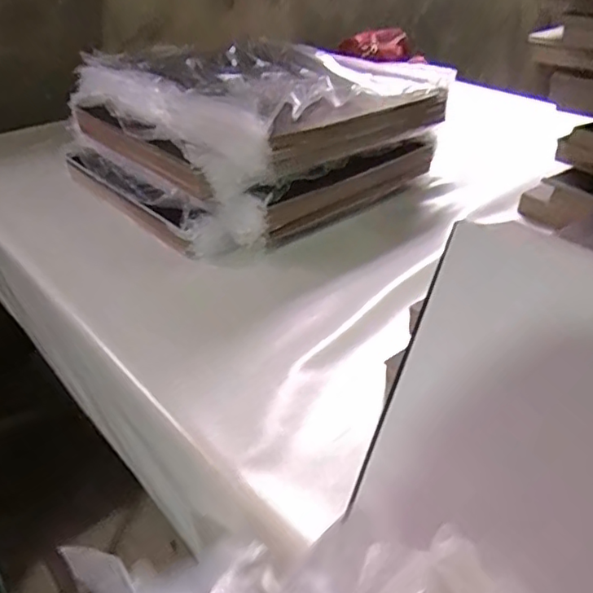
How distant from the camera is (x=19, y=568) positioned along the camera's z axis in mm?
1241

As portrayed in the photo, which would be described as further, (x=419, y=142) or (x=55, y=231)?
(x=55, y=231)

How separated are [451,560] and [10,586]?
1342 mm

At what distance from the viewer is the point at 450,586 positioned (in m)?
0.189

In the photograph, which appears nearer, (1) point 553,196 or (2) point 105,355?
(2) point 105,355

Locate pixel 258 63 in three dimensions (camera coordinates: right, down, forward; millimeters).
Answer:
(-71, -436, 1073)

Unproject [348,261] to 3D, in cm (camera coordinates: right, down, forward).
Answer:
(7.6, -5.1, 84.0)

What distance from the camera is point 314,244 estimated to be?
846 mm

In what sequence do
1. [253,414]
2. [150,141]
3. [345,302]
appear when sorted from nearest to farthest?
[253,414] → [345,302] → [150,141]

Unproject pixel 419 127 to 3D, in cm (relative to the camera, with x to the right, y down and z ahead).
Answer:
(20.0, -27.6, 93.5)

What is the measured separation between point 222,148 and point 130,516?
0.967 meters

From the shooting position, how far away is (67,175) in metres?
1.045

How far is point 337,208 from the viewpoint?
87.7 centimetres

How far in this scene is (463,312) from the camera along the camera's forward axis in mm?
285

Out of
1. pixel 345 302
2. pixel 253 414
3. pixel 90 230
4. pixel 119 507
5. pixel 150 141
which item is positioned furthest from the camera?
pixel 119 507

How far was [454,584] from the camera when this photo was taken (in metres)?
0.189

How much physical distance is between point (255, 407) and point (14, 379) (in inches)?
36.63

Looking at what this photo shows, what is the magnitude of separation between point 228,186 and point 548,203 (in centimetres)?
48.9

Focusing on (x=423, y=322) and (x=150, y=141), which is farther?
(x=150, y=141)

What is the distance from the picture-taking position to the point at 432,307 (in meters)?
0.296

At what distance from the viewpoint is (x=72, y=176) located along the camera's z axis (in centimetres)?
103.1

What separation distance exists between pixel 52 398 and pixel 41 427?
68mm

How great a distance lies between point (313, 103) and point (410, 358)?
614 mm
